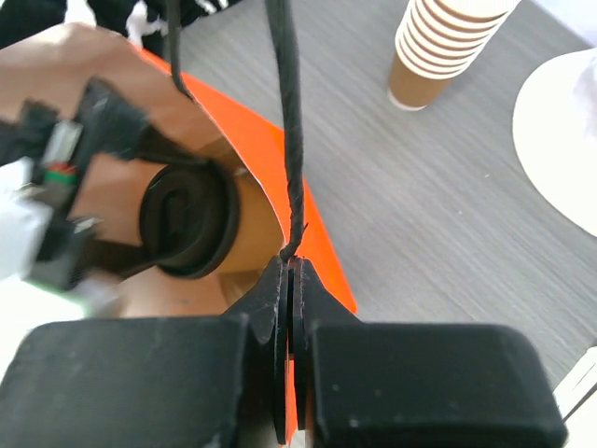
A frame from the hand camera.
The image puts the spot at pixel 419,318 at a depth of 419 millimetres.
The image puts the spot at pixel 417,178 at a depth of 461 millimetres.
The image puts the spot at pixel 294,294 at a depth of 103 millimetres.
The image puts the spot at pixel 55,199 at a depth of 130 millimetres.
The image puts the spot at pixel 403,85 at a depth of 435 millimetres.
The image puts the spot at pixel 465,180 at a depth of 462 millimetres.
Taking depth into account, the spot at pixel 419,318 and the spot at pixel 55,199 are 385 millimetres apart.
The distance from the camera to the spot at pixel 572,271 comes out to 437 millimetres.
